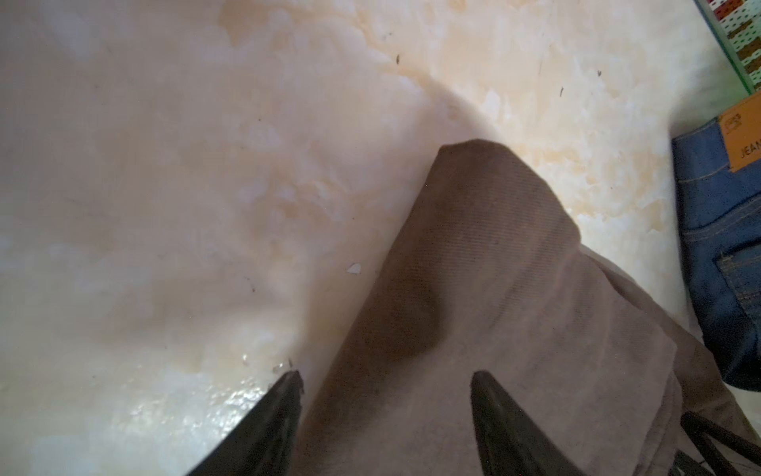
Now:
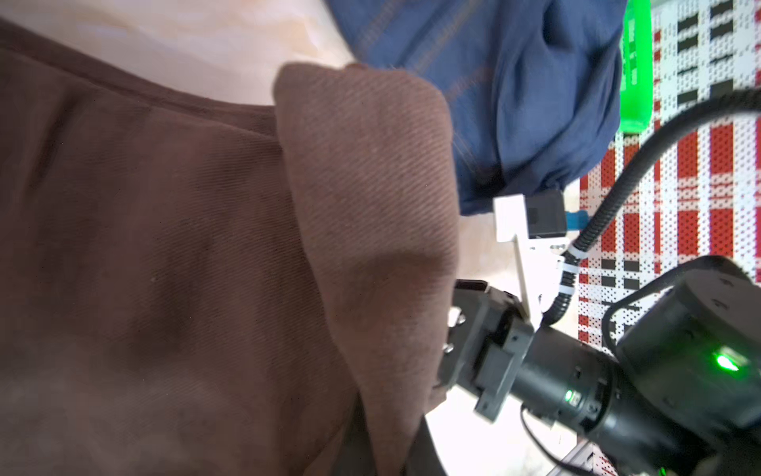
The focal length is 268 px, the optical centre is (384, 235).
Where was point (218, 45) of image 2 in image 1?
[623, 226]
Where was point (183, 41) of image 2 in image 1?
[611, 224]
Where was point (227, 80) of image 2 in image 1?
[620, 250]
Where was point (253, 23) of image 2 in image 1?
[640, 209]
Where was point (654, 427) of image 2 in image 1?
out of view
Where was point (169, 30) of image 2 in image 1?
[608, 218]
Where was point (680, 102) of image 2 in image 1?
out of view
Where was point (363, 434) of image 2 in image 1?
on the gripper
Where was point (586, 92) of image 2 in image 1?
out of view
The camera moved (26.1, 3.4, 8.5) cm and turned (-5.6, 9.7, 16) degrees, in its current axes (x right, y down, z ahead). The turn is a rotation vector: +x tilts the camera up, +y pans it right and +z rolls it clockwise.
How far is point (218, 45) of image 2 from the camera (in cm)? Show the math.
Match in image 1: (623, 226)
Lens distortion: small, but non-square pixels can throw off triangulation
Estimated depth ~ 17.4 cm
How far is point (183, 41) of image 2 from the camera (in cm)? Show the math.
Match in image 1: (611, 224)
Lens distortion: small, but non-square pixels can throw off triangulation
Estimated depth ~ 16.3 cm
